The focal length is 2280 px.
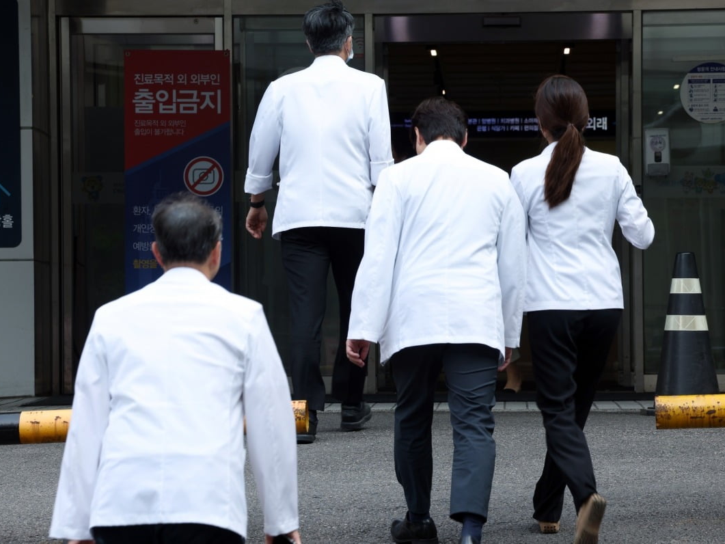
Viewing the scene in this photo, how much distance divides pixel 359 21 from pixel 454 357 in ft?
33.2

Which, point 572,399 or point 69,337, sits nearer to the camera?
point 572,399

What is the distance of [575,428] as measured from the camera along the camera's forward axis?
7768 mm

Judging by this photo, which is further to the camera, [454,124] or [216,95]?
[216,95]

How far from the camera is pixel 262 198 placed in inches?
446

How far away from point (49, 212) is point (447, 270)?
10.2 meters

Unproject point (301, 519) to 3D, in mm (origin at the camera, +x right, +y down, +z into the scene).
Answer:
(-237, 954, 8818)

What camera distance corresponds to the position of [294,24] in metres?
17.5

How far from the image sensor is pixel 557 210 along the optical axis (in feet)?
26.0

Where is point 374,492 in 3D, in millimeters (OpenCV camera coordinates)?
(52, 937, 9706)

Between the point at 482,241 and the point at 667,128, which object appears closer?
the point at 482,241

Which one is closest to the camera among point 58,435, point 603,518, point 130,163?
point 58,435

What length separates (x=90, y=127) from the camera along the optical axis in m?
17.6

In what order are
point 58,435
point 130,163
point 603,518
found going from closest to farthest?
point 58,435, point 603,518, point 130,163

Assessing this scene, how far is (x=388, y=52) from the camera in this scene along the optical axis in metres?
17.7

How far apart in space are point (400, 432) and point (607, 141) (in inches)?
416

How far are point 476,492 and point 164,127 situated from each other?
34.2ft

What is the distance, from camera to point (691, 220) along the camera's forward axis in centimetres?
1751

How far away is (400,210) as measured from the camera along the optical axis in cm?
761

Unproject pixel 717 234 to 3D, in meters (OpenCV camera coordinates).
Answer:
(2.73, -0.29, 17.54)

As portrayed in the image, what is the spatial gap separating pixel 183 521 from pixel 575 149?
3.51 m

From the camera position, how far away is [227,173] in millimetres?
17321

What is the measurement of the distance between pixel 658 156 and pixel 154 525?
13.0 meters
